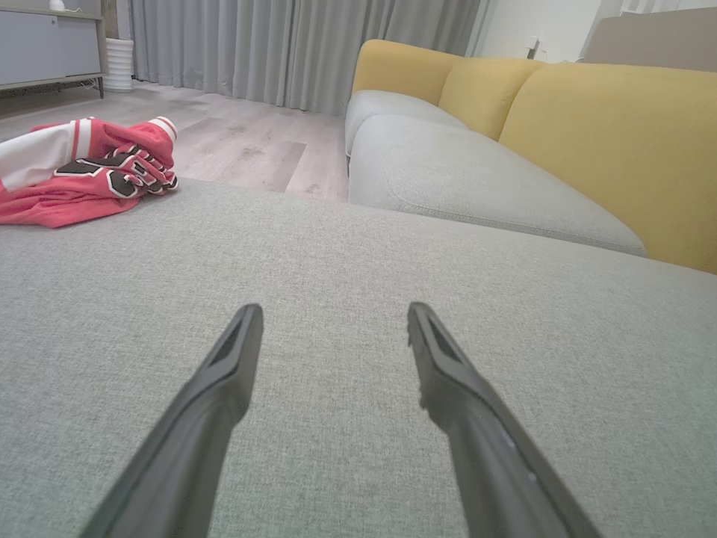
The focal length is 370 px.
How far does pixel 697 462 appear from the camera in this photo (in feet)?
0.720

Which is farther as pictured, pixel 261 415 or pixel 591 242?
pixel 591 242

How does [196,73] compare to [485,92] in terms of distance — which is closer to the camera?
[485,92]

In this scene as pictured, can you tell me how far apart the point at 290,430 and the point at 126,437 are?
0.080m

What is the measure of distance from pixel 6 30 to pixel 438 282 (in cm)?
239.1

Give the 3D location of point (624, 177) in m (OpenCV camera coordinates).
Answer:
(0.629, -0.217, 0.898)

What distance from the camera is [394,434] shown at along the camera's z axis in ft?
0.640

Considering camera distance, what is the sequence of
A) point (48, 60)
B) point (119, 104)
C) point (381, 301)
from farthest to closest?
point (119, 104)
point (48, 60)
point (381, 301)

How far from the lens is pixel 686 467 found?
0.216m

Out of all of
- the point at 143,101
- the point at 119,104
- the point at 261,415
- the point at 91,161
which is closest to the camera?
the point at 261,415

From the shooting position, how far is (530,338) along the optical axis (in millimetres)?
282

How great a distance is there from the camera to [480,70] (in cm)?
197.9

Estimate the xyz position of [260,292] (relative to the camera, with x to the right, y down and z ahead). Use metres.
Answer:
(-0.073, 0.018, 0.266)

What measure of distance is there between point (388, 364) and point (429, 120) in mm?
1539

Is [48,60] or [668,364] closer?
[668,364]

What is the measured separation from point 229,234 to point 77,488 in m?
0.231

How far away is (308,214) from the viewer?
410mm

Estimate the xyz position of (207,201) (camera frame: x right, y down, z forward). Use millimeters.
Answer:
(-169, -76, 401)

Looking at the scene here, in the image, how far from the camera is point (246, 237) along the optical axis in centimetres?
33.2

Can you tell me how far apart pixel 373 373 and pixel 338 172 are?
1.812 meters

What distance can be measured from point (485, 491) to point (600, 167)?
114.0cm

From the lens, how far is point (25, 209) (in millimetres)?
303

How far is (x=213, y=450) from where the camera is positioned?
2.59 inches
